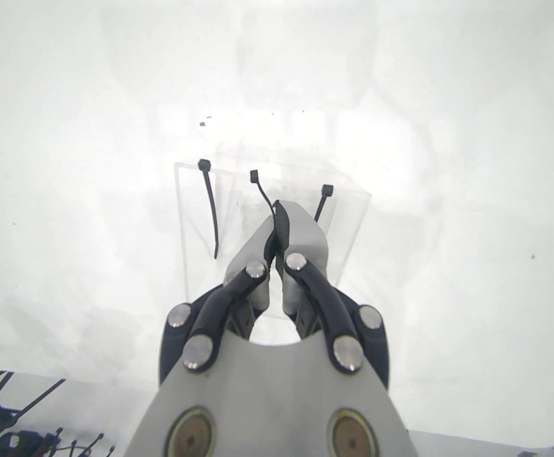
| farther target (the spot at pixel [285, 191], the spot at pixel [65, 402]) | the spot at pixel [65, 402] |
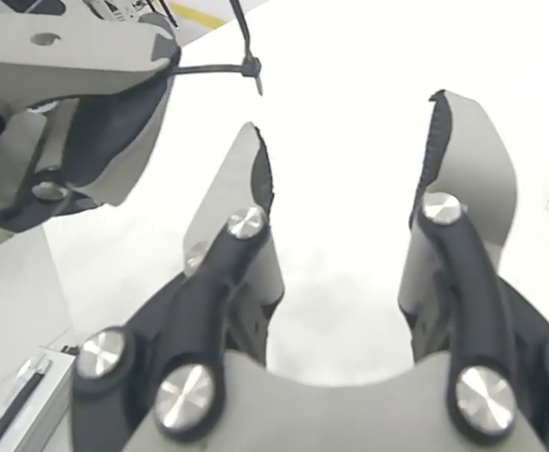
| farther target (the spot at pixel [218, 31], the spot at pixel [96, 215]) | the spot at pixel [218, 31] |
